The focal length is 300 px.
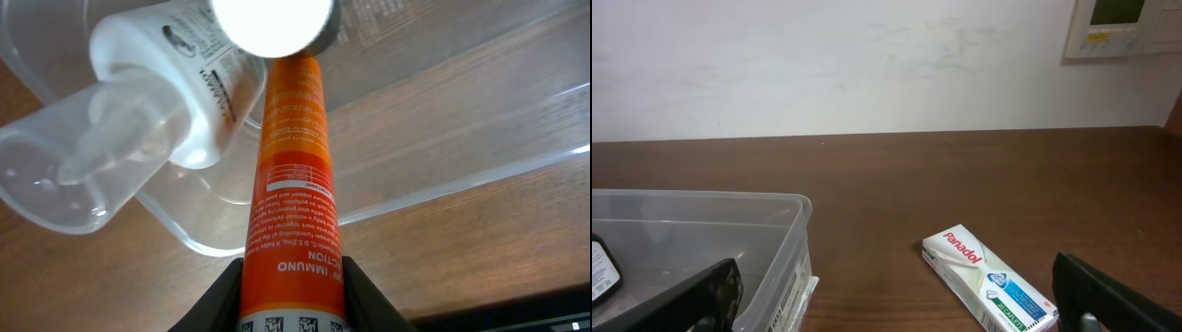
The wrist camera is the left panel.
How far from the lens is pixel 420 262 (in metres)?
0.28

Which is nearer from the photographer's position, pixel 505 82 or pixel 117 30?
pixel 117 30

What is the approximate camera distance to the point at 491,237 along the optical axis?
25.3cm

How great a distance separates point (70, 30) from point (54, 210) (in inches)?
3.73

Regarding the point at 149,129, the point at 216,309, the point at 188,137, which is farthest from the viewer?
the point at 188,137

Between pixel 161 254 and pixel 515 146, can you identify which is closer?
pixel 515 146

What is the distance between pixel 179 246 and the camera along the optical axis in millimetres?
304

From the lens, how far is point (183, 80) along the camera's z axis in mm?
101

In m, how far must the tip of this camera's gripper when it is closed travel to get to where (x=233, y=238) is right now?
0.06

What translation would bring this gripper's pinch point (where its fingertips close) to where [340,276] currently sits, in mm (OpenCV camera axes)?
(13, -5, -17)

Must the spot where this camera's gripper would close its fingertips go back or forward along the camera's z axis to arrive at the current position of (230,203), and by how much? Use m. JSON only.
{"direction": "forward", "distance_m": 0.076}

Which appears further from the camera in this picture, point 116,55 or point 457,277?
point 457,277

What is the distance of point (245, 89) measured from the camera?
0.478ft

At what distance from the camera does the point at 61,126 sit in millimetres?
71

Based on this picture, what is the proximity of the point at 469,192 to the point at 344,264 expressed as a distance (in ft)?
0.62

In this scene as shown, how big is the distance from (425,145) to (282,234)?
169mm

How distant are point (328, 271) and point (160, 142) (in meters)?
0.06

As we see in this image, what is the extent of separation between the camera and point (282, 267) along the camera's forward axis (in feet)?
0.24

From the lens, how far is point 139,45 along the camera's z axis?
97mm

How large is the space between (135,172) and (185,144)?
29 mm

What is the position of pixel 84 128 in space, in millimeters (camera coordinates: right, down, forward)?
(-54, -10, 75)

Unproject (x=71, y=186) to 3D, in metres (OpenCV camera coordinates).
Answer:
(-0.052, 0.005, 0.069)

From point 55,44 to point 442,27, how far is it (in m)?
0.19

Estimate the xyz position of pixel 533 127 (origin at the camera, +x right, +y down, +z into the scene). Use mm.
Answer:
(159, -26, 198)

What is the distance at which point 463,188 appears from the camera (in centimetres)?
22.8

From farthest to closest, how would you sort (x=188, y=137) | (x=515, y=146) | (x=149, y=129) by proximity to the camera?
(x=515, y=146) > (x=188, y=137) > (x=149, y=129)

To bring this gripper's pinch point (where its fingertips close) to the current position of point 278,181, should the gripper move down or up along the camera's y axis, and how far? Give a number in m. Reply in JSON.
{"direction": "up", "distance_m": 0.029}
